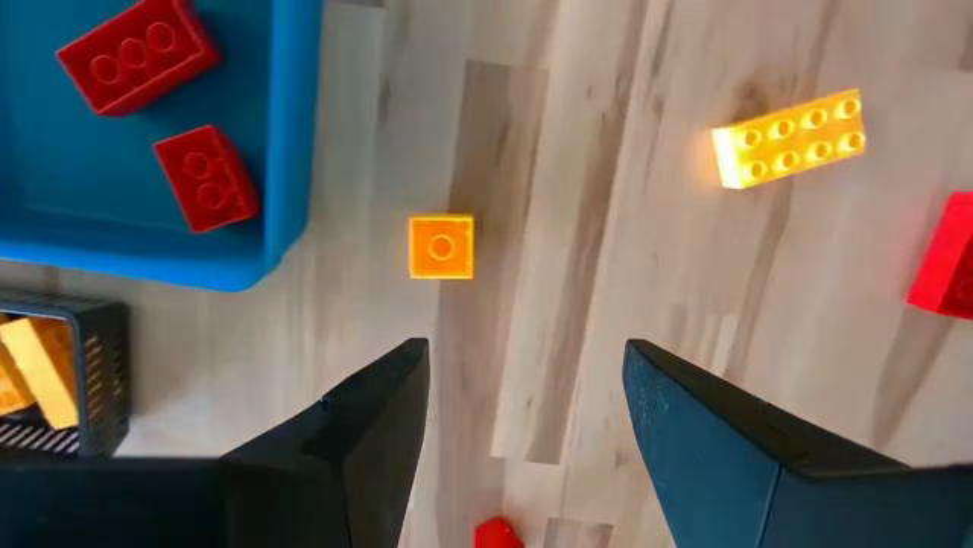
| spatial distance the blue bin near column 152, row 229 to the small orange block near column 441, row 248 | 16.8 cm. |
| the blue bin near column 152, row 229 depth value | 27.8 cm. |
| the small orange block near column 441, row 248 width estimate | 3.5 cm. |
